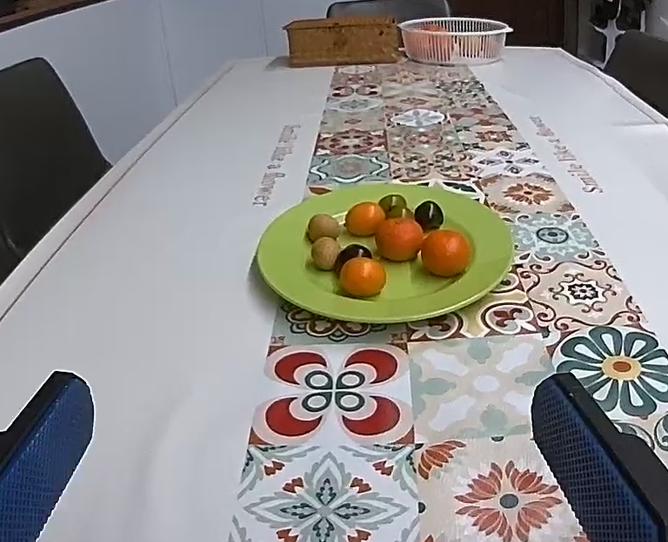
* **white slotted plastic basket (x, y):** column 454, row 41
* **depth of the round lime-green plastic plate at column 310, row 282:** 0.43 m.
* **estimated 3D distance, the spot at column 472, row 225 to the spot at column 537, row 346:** 0.15 m.
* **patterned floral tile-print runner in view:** Yes.
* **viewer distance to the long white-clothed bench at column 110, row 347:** 0.39 m.
